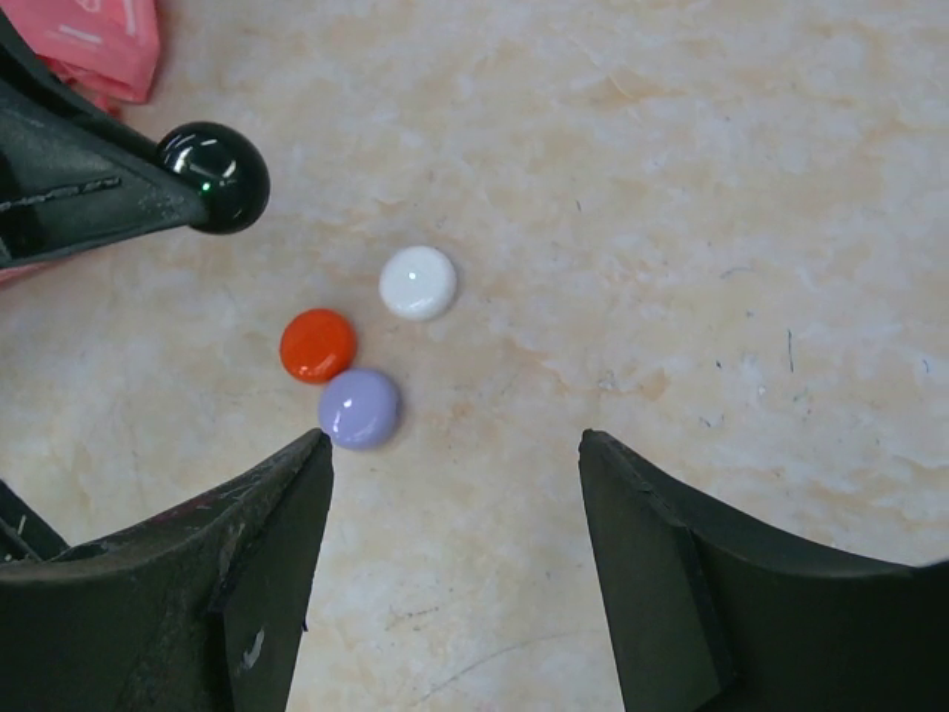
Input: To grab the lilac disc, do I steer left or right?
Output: Left.
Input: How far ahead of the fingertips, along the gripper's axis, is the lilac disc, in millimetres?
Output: ~122 mm.
